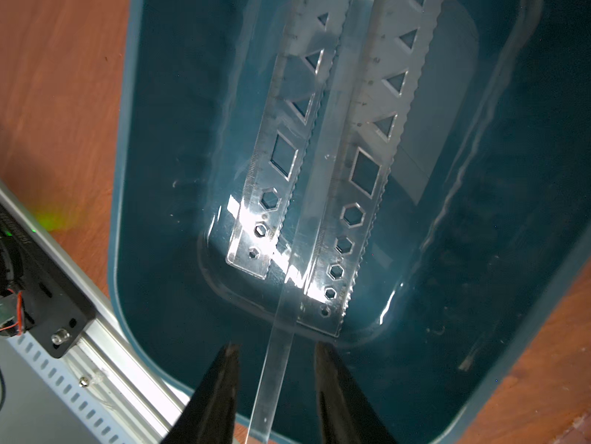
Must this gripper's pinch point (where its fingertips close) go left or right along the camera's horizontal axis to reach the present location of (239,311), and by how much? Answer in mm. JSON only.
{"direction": "left", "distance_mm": 34}

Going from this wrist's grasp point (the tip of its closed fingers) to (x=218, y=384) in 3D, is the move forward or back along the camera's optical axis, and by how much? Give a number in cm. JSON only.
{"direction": "back", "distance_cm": 2.4}

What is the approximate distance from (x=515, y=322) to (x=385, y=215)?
0.071 m

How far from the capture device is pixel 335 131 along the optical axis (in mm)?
139

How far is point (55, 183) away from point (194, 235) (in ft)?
0.409

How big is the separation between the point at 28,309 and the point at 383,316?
29.3 cm

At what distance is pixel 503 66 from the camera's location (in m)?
0.123

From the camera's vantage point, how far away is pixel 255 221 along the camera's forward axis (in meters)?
0.158

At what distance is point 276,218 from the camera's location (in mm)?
156

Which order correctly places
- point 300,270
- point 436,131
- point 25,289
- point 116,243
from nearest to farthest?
1. point 116,243
2. point 436,131
3. point 300,270
4. point 25,289

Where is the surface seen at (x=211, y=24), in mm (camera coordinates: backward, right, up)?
(-125, -44, 94)

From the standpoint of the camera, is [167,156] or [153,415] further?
[153,415]

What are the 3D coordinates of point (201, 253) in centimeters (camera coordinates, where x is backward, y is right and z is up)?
(-17.0, -6.6, -2.0)

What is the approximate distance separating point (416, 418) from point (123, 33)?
0.251m

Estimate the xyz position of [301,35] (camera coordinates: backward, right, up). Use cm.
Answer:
(-12.9, 0.3, 9.1)

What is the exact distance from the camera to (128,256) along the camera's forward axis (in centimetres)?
11.9

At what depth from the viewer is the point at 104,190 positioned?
0.177 meters

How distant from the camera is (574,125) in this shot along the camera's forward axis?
0.090m

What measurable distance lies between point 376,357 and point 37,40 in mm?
291

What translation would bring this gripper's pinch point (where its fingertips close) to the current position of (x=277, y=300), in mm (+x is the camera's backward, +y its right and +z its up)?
(-74, -8, 1)

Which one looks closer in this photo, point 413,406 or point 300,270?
point 413,406

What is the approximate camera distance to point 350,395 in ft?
0.242

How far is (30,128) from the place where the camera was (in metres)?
0.173

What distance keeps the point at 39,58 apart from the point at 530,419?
38.9 cm

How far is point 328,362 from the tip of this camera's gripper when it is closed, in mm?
18

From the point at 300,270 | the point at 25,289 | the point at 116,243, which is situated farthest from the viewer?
the point at 25,289

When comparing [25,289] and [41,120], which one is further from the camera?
[25,289]
